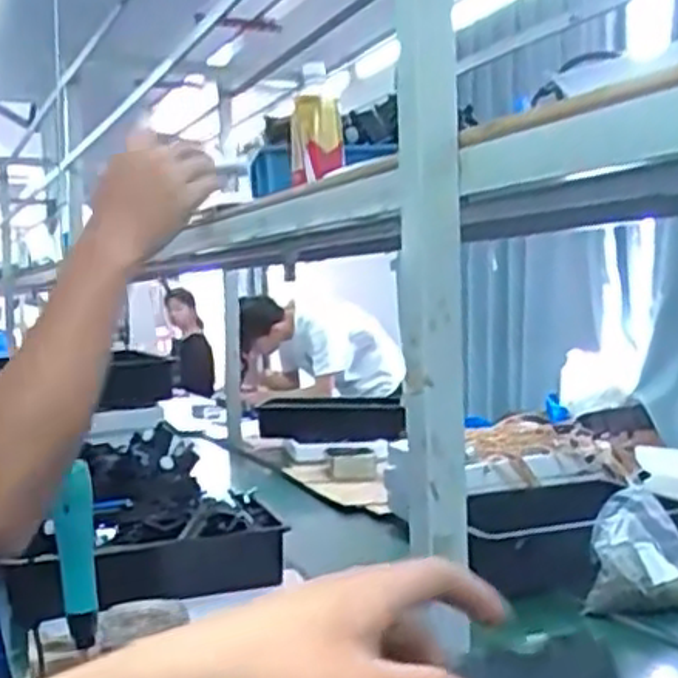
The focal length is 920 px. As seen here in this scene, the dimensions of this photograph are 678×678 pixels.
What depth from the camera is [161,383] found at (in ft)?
6.771

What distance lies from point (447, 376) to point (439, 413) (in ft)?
0.109

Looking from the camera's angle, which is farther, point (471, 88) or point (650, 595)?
point (471, 88)

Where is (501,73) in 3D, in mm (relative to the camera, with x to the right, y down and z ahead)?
(255, -416, 1448)

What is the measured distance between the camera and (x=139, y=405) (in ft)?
6.539

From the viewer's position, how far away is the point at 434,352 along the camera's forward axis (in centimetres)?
80.4

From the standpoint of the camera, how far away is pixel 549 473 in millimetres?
1756

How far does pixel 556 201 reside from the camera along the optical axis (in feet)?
3.316

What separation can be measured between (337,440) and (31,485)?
1882 millimetres

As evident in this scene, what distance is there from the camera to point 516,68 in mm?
1442

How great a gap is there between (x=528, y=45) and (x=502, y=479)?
2.507 ft

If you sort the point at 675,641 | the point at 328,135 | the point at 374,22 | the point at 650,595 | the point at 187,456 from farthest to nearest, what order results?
the point at 374,22, the point at 187,456, the point at 328,135, the point at 650,595, the point at 675,641

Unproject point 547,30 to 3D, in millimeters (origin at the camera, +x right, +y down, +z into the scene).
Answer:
(320, -474, 1418)

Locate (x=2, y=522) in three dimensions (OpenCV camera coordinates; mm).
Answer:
(-266, 145, 728)

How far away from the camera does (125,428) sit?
6.451 feet

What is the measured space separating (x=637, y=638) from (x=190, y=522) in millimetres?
673

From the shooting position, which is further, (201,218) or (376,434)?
(376,434)

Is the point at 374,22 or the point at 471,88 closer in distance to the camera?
the point at 471,88

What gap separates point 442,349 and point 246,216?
71.6 cm

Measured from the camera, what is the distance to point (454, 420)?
2.661ft

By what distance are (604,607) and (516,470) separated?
1.494 ft

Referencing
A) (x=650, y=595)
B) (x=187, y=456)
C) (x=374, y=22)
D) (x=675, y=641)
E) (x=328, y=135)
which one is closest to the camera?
(x=675, y=641)

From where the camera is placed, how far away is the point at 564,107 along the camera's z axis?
2.155 feet
